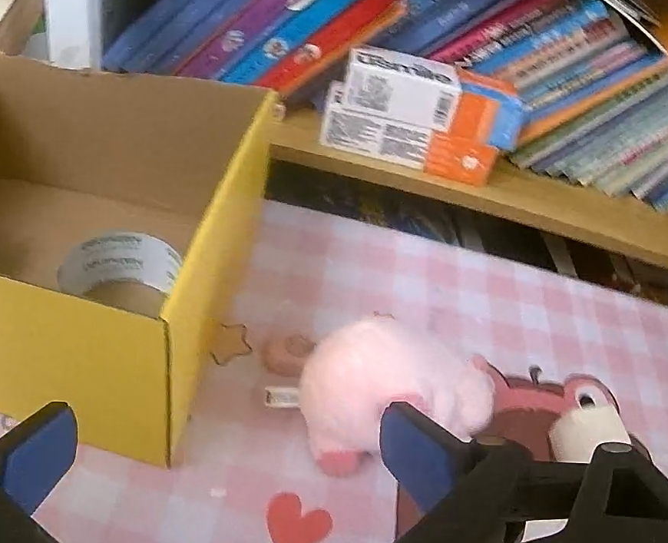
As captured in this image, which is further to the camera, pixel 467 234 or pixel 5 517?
pixel 467 234

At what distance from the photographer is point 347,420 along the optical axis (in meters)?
0.273

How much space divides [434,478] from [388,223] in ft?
1.380

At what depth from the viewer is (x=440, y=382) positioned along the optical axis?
27.9 centimetres

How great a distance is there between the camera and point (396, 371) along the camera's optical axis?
10.47 inches

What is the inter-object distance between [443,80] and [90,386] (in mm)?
343

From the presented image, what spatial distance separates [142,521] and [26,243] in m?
0.230

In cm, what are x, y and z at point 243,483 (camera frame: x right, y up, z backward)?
(-4.5, -11.2, -28.5)

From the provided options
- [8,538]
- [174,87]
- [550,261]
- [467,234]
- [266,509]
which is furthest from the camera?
[550,261]

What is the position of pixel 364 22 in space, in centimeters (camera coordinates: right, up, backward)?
(3.2, 20.7, -44.9)

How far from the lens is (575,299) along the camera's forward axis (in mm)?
460

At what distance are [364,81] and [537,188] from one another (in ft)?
0.630

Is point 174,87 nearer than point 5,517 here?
No

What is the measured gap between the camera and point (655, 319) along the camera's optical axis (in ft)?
1.526

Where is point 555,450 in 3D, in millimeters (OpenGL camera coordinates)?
(146, -112, -336)

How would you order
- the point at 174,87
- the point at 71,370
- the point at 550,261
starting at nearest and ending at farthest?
the point at 71,370
the point at 174,87
the point at 550,261

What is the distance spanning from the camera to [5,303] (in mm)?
207

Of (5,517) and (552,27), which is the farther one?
(552,27)

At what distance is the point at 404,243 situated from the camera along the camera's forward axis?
18.25 inches

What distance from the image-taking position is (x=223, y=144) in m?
0.386

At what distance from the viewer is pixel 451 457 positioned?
0.332ft

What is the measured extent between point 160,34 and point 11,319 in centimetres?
35.5

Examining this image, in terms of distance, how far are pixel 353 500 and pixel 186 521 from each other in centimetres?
9.0
